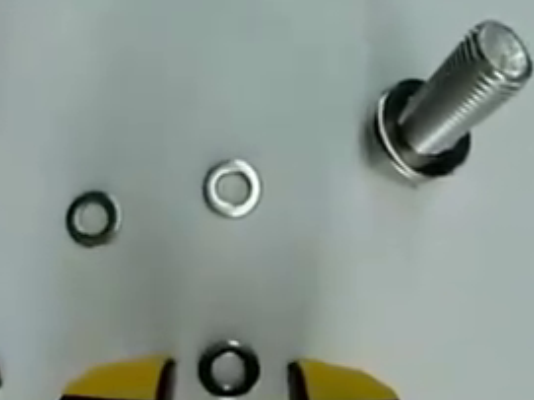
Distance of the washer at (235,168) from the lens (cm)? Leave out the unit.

14.1

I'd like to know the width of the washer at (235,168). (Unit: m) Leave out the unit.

0.018

